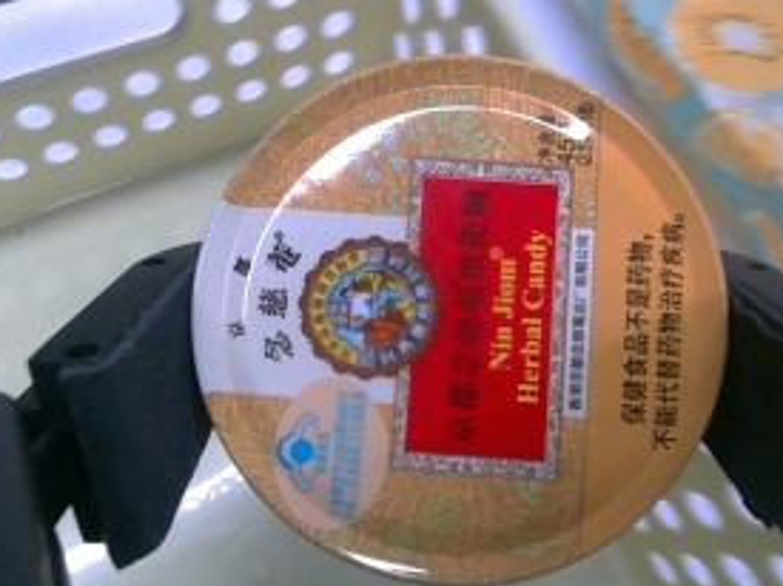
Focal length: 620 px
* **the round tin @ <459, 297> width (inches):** 2.6
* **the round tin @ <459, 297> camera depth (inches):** 3.0
